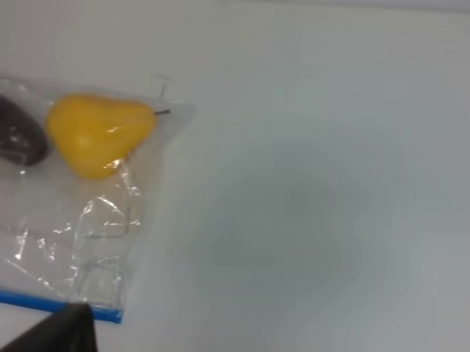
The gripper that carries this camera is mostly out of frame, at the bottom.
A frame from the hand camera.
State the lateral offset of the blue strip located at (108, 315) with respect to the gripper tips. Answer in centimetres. 13.3 left
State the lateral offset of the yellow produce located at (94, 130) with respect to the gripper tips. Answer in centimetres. 16.3 left
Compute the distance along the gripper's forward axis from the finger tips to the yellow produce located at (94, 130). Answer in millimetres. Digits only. 359
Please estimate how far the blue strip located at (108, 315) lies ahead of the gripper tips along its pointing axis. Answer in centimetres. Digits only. 24.8
